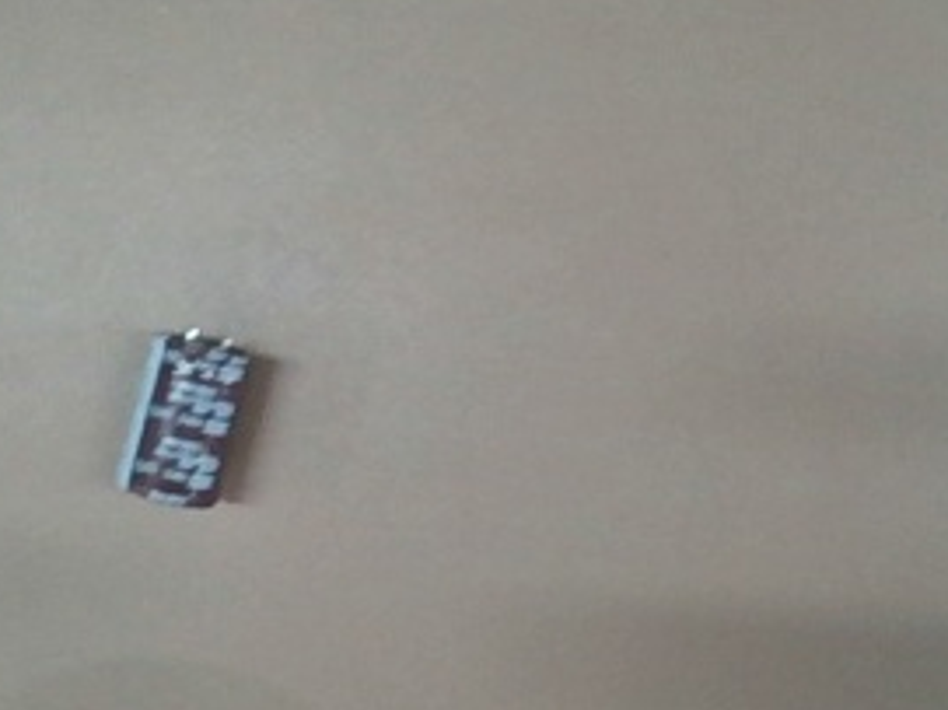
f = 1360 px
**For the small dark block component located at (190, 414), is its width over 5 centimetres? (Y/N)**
N.

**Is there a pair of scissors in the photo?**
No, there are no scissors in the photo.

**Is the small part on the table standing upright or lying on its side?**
It is lying on its side.

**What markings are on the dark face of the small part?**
Pale, blurry printed characters

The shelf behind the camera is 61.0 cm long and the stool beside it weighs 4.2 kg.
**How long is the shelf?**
61.0 cm

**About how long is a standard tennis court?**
A standard tennis court is about 23.8 metres long.

